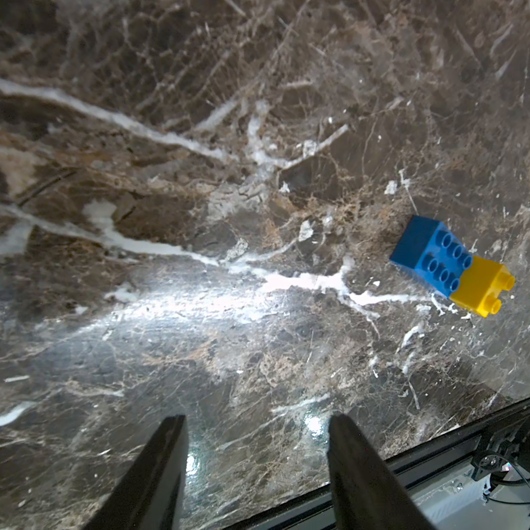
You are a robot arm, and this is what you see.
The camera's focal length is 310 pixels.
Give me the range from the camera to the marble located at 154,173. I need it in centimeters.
12.1
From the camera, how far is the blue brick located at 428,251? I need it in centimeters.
18.8
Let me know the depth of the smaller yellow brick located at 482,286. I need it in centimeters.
19.8
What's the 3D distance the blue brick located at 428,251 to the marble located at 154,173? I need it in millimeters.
163
